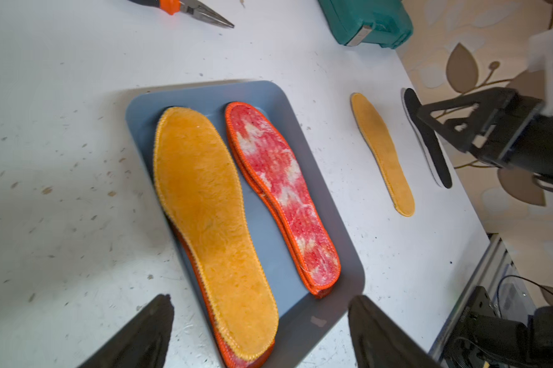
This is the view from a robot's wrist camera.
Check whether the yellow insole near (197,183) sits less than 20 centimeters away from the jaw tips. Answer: yes
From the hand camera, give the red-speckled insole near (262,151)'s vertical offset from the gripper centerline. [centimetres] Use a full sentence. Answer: Viewed through the wrist-mounted camera, the red-speckled insole near (262,151) is displaced vertically from the gripper's boresight by 0.9 centimeters up.
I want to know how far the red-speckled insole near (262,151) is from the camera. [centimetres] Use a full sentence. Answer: The depth of the red-speckled insole near (262,151) is 25.4 centimeters.
